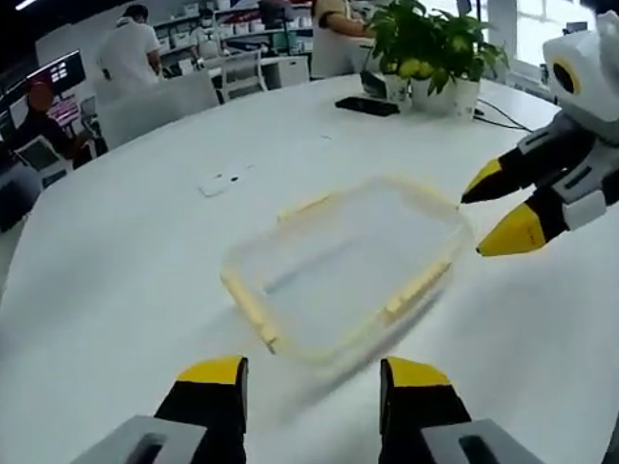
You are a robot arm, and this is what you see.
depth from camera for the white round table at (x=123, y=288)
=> 26.2 cm
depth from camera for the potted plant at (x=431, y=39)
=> 49.4 cm
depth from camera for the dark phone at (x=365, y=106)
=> 66.7 cm
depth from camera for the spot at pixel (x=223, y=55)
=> 359.0 cm
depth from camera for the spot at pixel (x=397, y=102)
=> 69.5 cm
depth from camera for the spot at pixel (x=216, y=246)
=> 30.4 cm
